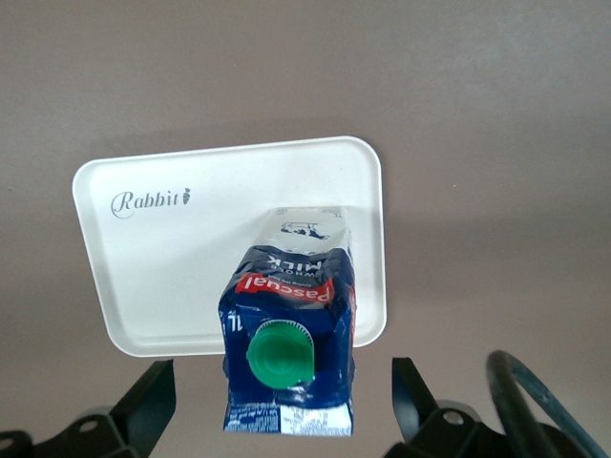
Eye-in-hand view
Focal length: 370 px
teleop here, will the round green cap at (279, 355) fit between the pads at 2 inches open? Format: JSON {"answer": true}
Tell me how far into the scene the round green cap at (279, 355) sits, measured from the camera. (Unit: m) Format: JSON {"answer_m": 0.172}
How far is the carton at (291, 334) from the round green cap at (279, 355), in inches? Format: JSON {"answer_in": 0.4}
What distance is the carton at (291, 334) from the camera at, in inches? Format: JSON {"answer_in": 6.8}
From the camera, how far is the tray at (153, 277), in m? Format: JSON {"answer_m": 0.388}
